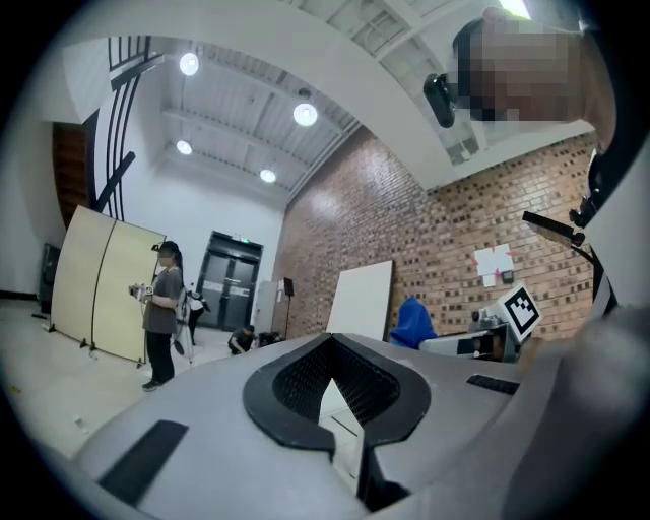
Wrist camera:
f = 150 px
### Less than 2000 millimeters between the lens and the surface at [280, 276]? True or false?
false

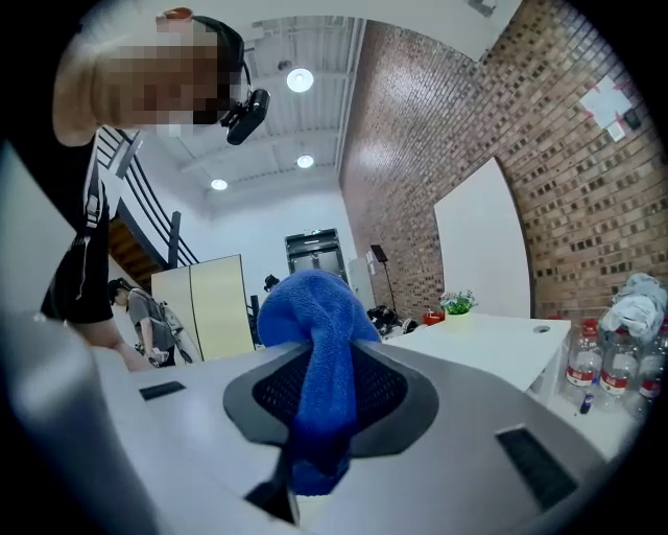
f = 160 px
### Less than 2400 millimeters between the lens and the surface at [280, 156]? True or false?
false

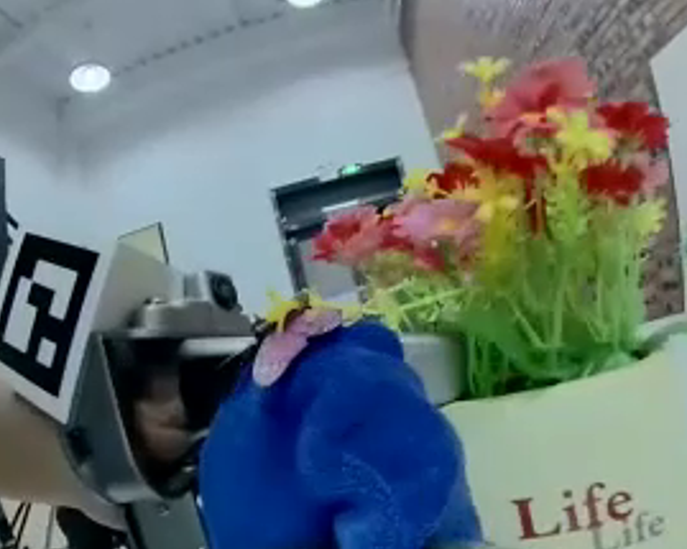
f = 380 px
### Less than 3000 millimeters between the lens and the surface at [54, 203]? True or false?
false

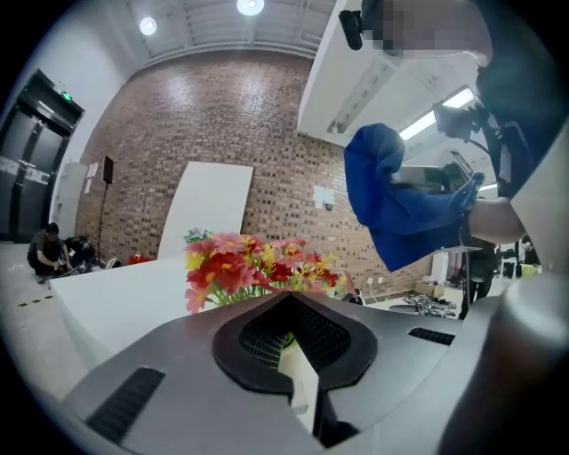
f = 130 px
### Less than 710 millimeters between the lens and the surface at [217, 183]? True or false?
false

